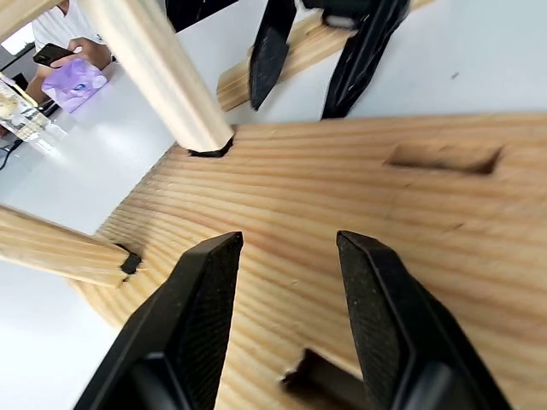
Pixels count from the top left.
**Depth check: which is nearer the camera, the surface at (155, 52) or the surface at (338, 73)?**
surface at (155, 52)

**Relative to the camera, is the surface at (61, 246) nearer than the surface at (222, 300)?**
no

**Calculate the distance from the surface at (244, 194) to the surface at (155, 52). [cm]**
9.3

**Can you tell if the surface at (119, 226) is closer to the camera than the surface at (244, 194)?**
no

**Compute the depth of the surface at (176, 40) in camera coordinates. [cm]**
15.4

